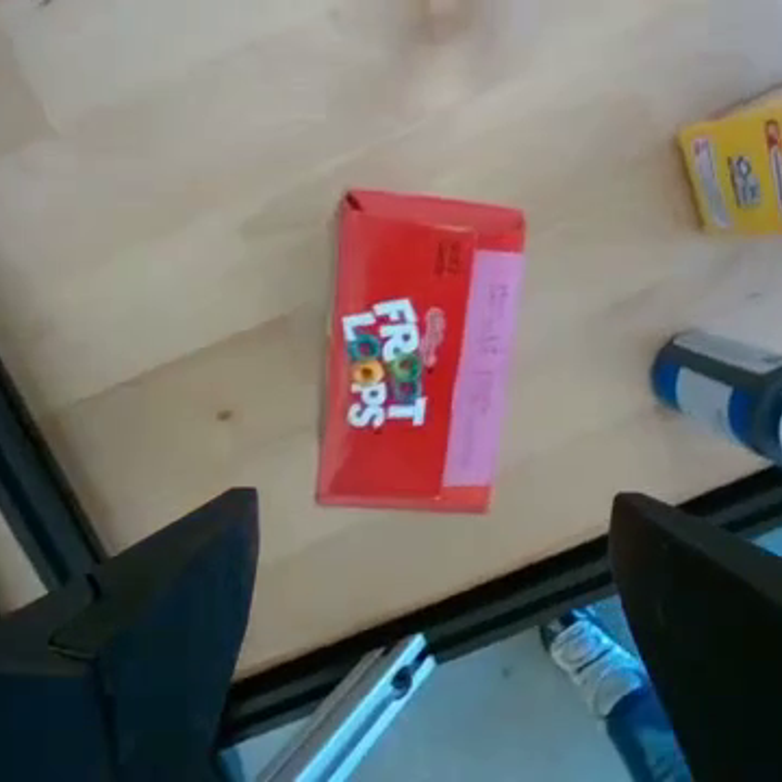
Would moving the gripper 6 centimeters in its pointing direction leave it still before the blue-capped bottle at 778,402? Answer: Yes
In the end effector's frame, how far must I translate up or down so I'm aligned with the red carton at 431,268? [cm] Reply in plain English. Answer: The up/down move of the end effector in its own frame that lines it up with the red carton at 431,268 is 3.0 centimeters up.
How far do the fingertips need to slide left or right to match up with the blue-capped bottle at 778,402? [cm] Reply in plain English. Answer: The lateral offset of the blue-capped bottle at 778,402 from the gripper fingertips is 11.5 centimeters to the right.
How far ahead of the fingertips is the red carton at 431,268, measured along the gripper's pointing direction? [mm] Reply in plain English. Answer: The fingertips would come level with the red carton at 431,268 after a forward move of 56 millimeters.
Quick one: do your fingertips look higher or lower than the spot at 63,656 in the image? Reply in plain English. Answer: The fingertips are higher in the image.
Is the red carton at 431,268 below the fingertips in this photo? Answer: No.
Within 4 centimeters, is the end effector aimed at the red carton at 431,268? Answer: Yes
